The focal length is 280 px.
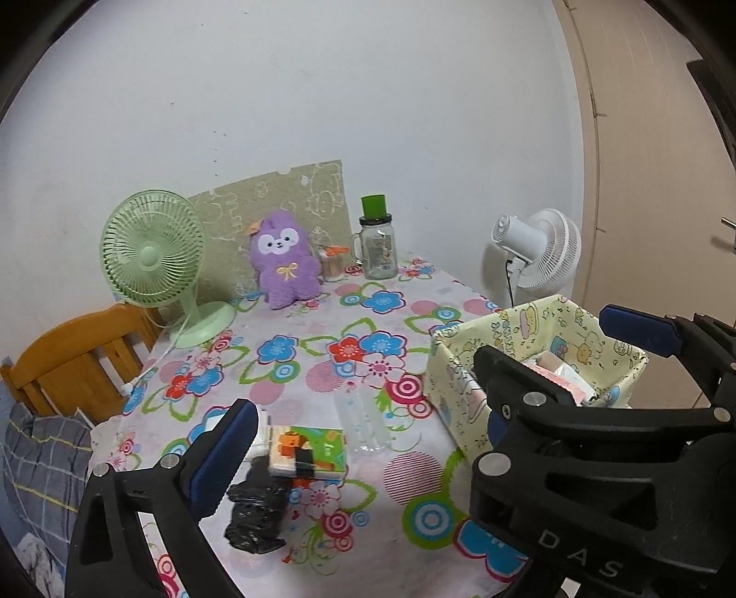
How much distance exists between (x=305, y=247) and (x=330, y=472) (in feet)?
1.59

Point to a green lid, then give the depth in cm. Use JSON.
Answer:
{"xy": [374, 206], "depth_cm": 56.9}

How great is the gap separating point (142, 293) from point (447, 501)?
0.55 m

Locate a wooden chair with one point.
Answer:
(78, 354)

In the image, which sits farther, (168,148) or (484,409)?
(168,148)

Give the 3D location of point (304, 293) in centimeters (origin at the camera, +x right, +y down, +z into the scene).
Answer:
(-14.3, -6.0, 59.1)

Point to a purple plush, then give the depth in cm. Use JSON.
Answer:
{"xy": [283, 265], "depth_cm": 56.6}

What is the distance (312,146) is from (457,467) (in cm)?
69.3

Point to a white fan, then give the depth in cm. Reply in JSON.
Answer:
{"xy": [538, 258], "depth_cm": 72.3}

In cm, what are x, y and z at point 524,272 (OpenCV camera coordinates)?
(47.0, -15.2, 77.3)

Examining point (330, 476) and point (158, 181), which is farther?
point (158, 181)

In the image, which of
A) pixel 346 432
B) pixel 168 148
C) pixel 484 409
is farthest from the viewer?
pixel 168 148

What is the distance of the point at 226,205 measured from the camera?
0.57 metres

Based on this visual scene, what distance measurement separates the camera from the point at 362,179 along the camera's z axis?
2.162ft

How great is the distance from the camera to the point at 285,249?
0.57 m

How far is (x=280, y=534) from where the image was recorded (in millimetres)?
198

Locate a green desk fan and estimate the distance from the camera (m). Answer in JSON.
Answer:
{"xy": [152, 249], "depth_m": 0.356}

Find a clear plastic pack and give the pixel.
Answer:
(364, 419)

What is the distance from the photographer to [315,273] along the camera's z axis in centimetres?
60.2

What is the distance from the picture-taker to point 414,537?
0.622 ft

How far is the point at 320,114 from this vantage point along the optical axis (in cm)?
54.0

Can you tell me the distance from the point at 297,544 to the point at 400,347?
30.4 cm

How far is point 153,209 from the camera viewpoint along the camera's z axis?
0.34 meters
